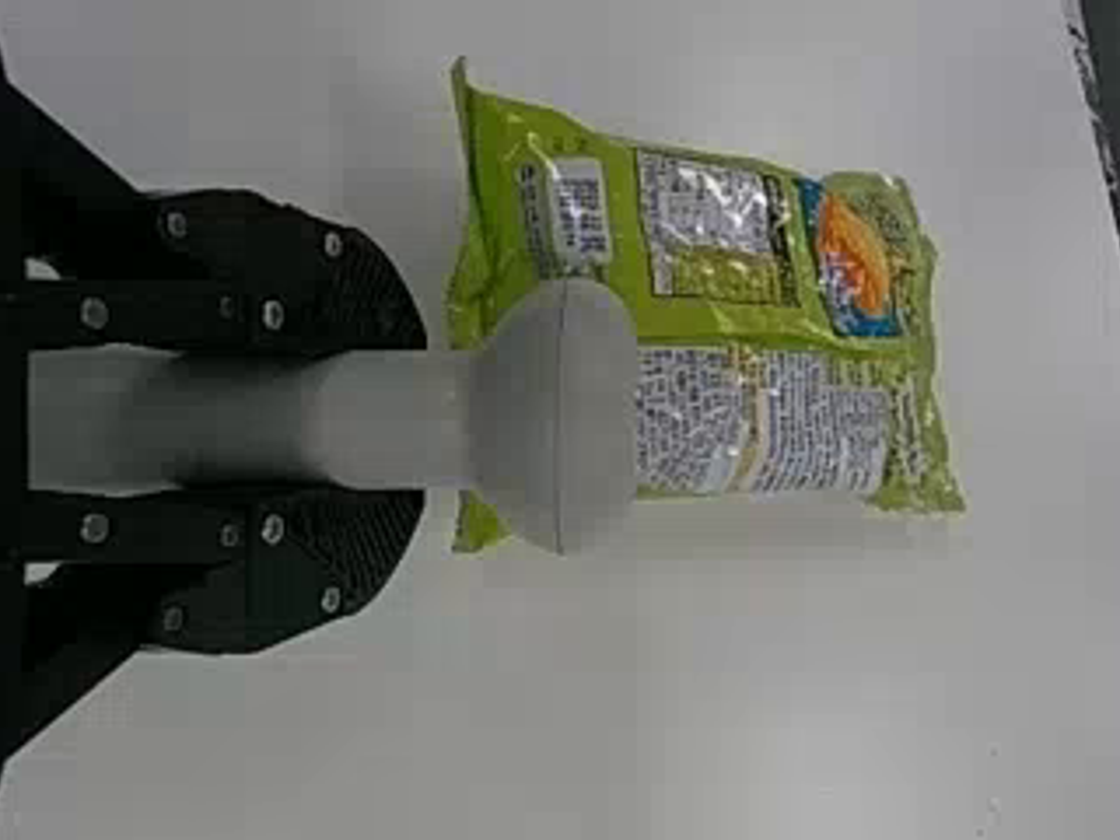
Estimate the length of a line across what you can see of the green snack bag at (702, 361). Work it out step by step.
Physical size ≈ 13.0 cm
Edges: (695, 494), (714, 155)
Size in pixels = √((714 − 695)² + (494 − 155)²) = 340 px
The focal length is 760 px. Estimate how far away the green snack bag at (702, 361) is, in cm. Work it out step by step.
Depth = focal length × physical size / size in pixels = 760 × 13.0 / 340 = 29.1 cm
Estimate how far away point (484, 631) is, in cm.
26.6
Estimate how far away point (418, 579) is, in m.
0.259
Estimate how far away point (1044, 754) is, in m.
0.377
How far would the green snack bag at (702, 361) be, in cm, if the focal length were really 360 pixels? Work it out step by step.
Depth = focal length × physical size / size in pixels = 360 × 13.0 / 340 = 13.8 cm
